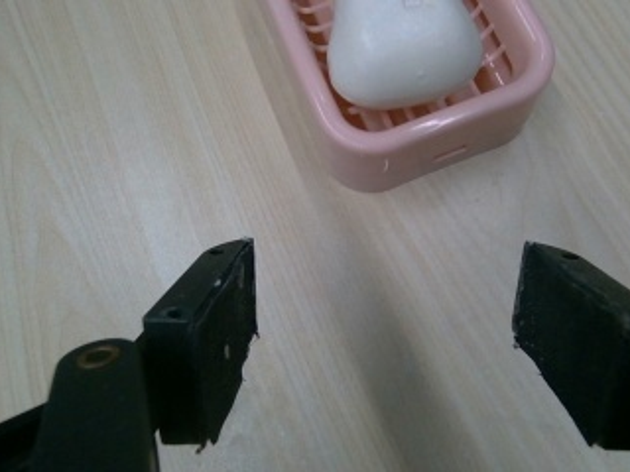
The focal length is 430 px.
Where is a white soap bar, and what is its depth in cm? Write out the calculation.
Location: (406, 50)
Edges: (327, 55), (481, 55)
Span in the image = 481 - 327 = 154 px
Actual span ≈ 5.0 cm
Distance = focal length * actual span / span in the image = 430 * 5.0 / 154 = 14.0 cm
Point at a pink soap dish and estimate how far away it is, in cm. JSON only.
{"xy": [386, 146], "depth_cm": 14.0}
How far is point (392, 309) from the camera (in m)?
0.159
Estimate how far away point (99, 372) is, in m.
0.061
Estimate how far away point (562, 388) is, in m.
0.081
